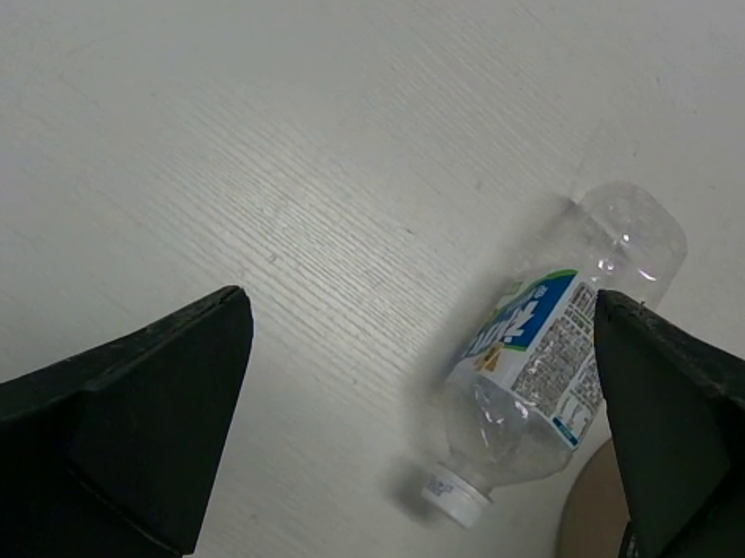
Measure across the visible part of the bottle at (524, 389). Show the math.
True size ≈ 19.3 cm
Edge pixels: (453, 518), (638, 188)
Size in the image = √((638 − 453)² + (518 − 188)²) = 378 px
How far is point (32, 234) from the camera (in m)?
0.273
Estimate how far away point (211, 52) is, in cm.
31.4
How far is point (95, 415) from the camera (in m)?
0.084
